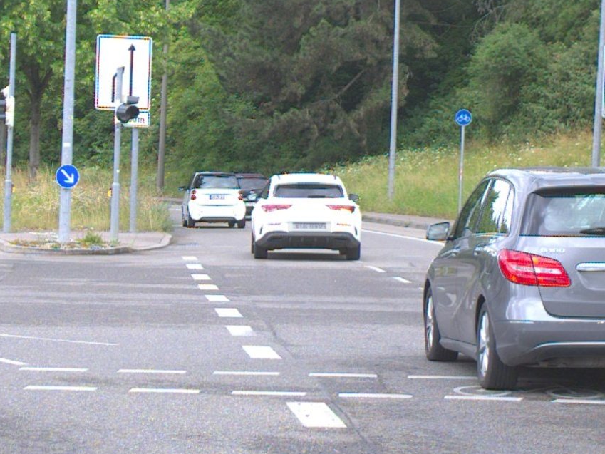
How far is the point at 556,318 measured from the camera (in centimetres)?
1562

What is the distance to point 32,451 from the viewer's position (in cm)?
1258

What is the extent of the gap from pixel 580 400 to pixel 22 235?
102 ft

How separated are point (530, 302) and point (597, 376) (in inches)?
28.6

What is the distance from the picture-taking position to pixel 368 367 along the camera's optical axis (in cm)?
1878

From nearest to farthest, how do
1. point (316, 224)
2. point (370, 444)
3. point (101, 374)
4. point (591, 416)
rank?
point (370, 444) → point (591, 416) → point (101, 374) → point (316, 224)

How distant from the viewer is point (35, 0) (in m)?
61.3

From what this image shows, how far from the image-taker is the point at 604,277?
1568 cm

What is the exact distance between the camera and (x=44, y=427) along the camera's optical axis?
13787mm

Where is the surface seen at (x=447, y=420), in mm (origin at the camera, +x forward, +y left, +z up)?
(14611, -858, -1146)

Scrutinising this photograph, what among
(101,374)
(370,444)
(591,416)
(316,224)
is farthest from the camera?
(316,224)

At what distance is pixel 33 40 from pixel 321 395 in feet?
120

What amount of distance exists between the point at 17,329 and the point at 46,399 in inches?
278

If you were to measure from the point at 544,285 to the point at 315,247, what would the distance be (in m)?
25.1

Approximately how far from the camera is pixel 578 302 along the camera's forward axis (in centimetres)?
1565

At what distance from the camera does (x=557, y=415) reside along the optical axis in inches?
598

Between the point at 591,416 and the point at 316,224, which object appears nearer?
the point at 591,416

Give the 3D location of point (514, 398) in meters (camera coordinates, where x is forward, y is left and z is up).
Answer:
(16.23, -1.40, -1.13)

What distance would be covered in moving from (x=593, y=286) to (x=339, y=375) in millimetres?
2899

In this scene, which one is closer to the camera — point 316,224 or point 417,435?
point 417,435

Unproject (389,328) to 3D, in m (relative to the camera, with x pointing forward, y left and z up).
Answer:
(23.99, -0.85, -0.99)

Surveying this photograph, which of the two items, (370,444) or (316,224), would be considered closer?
(370,444)

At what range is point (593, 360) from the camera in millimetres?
15617
